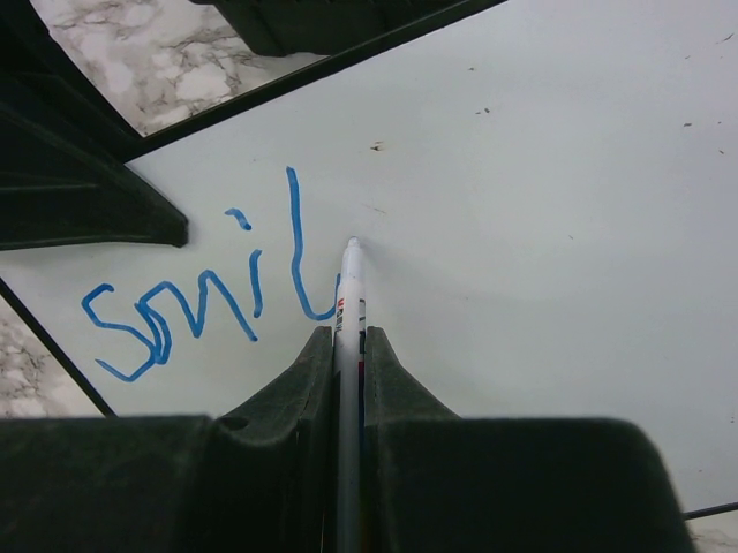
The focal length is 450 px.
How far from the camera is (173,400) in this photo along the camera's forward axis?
23.0 centimetres

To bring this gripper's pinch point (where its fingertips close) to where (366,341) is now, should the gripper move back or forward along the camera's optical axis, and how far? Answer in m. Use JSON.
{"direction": "back", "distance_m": 0.023}

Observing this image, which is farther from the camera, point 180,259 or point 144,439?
point 180,259

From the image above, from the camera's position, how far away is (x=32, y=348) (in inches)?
16.70

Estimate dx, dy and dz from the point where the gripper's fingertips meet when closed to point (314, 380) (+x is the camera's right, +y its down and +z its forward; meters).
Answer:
(-0.006, 0.002, -0.053)

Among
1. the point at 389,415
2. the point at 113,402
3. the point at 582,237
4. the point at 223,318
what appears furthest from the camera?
the point at 113,402

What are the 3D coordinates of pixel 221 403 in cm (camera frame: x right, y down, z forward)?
(-7.7, 6.4, 23.1)

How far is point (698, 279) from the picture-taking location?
19.1cm

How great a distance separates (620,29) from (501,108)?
4.7cm

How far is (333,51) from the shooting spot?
39.7 cm

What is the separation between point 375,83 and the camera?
6.37 inches

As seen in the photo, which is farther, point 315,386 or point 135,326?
point 135,326

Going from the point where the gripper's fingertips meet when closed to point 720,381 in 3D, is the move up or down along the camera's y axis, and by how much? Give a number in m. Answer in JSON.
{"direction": "down", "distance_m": 0.030}

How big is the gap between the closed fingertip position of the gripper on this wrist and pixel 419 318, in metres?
0.063

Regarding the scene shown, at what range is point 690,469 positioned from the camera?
0.243 m

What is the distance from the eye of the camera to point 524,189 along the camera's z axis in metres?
0.177

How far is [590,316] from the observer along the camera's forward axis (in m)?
0.203

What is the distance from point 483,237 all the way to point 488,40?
0.073m

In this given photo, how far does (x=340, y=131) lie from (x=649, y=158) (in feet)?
0.388

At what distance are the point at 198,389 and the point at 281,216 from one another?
105mm

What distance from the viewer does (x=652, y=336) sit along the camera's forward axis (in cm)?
20.6

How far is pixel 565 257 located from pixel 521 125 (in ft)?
0.194

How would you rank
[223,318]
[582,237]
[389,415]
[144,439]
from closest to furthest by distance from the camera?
[144,439] < [389,415] < [582,237] < [223,318]

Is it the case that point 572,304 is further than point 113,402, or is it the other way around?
point 113,402

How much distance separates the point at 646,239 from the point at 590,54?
0.076 m

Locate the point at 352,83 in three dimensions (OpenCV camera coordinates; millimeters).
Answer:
(-7, -70, 162)

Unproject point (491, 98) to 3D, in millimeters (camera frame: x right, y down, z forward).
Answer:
(43, -66, 163)
